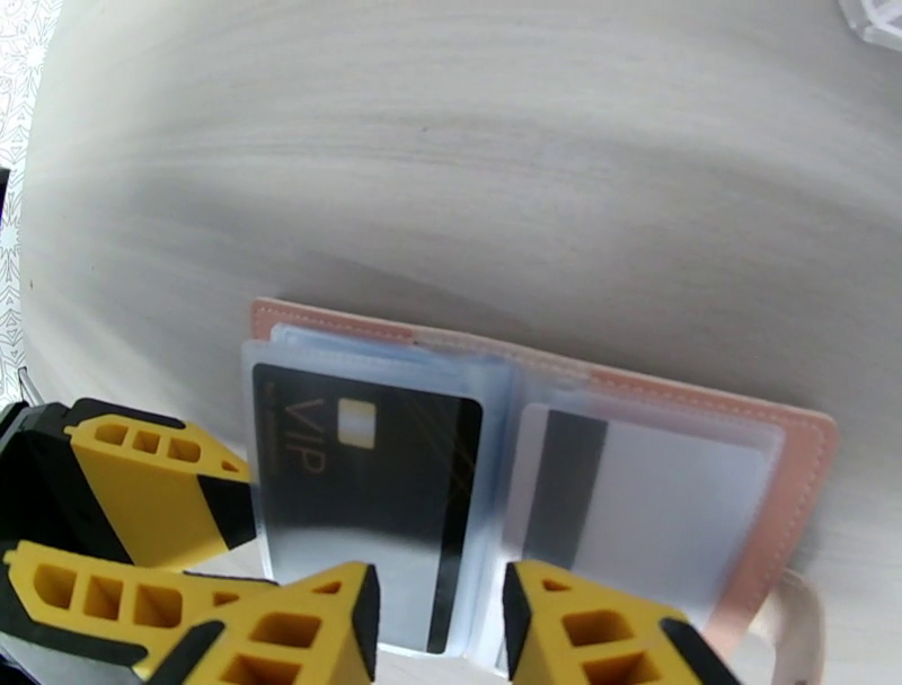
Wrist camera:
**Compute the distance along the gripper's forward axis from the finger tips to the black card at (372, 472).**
Around 2.1 centimeters.

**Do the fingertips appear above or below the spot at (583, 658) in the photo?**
Above.

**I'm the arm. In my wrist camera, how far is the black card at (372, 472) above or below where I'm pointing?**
1.3 centimeters up.

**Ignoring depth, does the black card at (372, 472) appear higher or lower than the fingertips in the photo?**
Higher.

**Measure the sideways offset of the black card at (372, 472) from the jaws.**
1.9 centimeters to the left.

